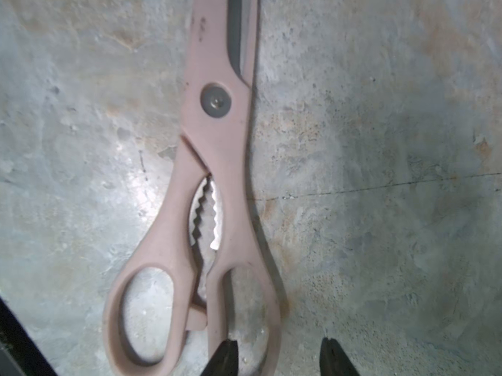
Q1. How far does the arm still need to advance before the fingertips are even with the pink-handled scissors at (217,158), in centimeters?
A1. 3.5 centimeters

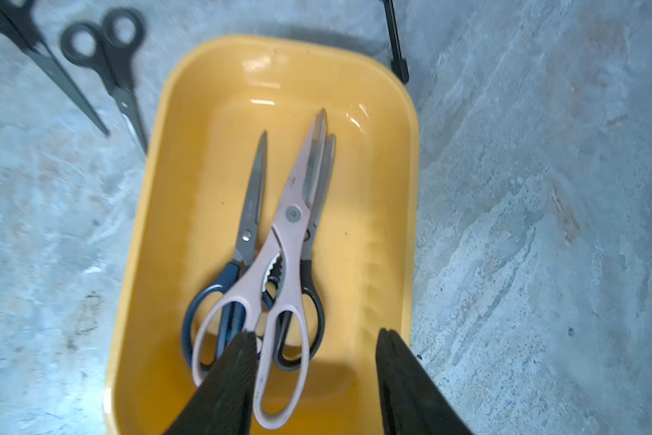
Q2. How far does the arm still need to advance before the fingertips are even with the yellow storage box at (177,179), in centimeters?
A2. 11.0 centimeters

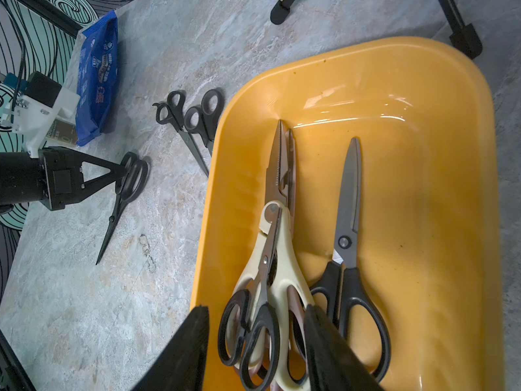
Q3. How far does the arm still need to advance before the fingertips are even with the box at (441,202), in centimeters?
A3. 6.2 centimeters

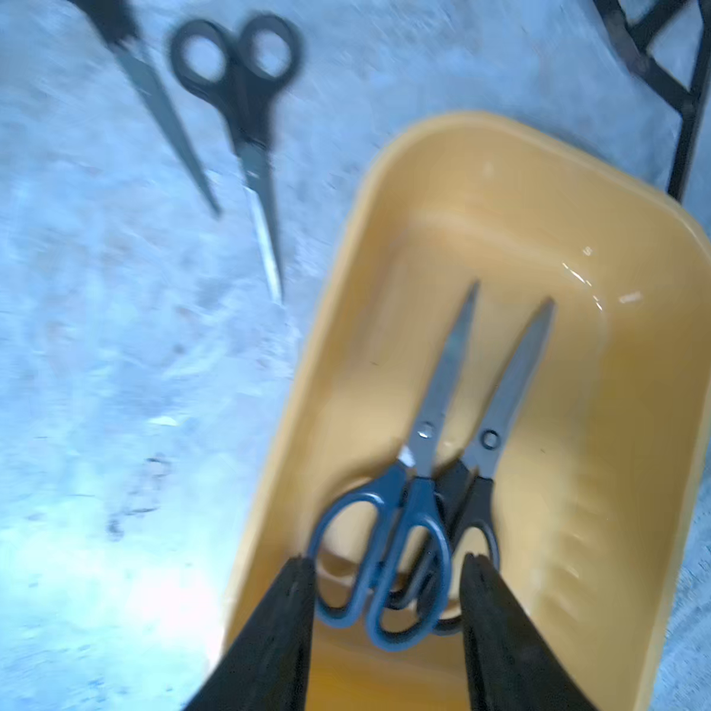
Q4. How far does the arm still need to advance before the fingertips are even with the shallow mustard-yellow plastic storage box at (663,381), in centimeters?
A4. 9.4 centimeters

